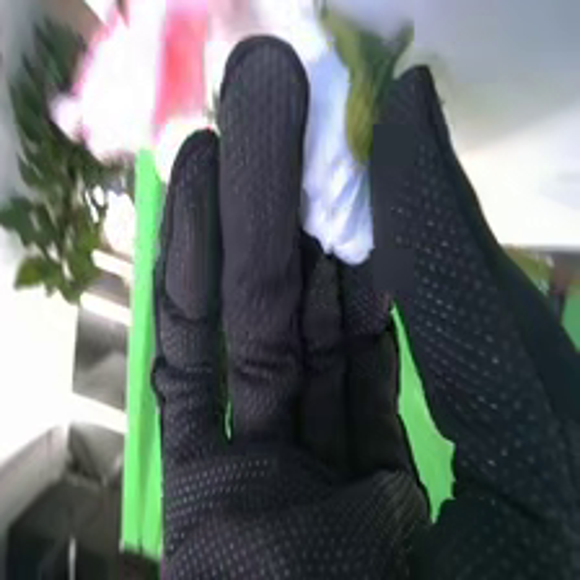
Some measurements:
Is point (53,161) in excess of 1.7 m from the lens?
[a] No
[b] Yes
b
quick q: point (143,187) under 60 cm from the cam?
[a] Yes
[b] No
b
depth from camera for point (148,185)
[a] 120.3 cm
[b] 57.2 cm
a
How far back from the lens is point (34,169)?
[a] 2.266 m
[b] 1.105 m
a
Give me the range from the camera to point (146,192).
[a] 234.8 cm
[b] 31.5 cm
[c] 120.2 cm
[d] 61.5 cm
c
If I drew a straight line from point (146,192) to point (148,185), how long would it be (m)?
0.021 m
